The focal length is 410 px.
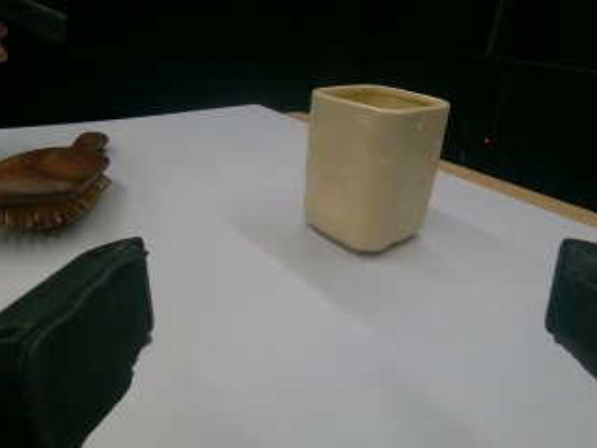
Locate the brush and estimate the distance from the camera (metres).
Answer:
[34,183], 0.280 metres

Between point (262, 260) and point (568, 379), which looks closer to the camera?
point (568, 379)

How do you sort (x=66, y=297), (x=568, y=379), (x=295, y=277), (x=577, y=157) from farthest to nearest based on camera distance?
(x=577, y=157) → (x=295, y=277) → (x=568, y=379) → (x=66, y=297)

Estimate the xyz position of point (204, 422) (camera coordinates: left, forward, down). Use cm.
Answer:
(4.2, 18.1, 8.8)

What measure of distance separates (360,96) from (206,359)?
9.13 inches

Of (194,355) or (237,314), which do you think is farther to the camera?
(237,314)

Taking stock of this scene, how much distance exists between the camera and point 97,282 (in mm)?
72

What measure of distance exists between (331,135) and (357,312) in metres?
0.124

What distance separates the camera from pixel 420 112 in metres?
0.263

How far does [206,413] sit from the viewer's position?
0.185m

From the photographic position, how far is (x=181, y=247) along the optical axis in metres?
0.308

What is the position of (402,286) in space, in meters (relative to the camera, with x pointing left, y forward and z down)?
(-0.072, 0.277, 0.043)

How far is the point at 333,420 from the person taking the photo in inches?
7.24

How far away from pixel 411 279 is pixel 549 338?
0.091m

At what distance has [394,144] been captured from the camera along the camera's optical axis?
0.865ft

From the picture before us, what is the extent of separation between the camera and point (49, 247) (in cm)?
29.9

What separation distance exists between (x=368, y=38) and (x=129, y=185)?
122.6cm

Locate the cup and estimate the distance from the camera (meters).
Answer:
[374,168], 0.271 meters

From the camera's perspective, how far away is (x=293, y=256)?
0.304 m
